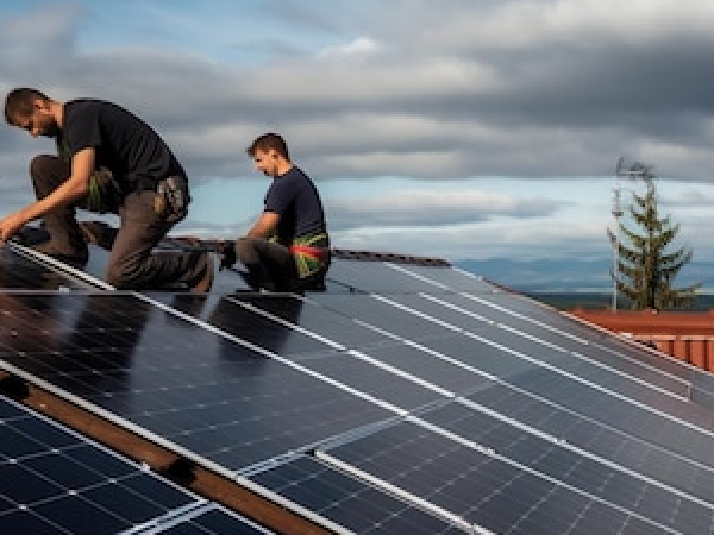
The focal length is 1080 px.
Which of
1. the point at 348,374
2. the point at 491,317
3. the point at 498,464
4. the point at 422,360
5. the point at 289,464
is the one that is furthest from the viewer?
the point at 491,317

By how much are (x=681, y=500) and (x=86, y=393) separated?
15.1 ft

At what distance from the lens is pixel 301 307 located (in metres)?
11.6

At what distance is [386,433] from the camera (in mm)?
7232

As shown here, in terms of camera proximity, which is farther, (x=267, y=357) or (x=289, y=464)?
(x=267, y=357)

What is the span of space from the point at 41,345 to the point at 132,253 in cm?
345

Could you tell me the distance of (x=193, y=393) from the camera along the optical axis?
6.76 meters

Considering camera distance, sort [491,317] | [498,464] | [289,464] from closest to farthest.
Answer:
[289,464] < [498,464] < [491,317]

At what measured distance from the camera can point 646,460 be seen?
30.3ft

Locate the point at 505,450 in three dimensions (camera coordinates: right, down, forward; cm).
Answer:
(107, 132, 781)

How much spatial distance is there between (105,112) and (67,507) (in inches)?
249

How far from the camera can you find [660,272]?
79.8m

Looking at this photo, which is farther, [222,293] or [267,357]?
[222,293]

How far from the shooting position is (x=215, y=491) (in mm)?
5376

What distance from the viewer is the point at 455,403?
29.1ft

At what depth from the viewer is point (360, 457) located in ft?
21.4

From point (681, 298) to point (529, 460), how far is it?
245 feet

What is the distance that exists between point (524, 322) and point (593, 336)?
2.57 meters

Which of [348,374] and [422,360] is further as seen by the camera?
[422,360]

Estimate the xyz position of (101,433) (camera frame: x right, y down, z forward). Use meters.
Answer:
(-1.32, 0.86, 5.58)

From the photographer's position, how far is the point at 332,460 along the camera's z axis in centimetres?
627

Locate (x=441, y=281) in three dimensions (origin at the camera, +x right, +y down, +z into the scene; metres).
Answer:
(1.61, 0.27, 20.64)

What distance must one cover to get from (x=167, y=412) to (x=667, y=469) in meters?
4.83
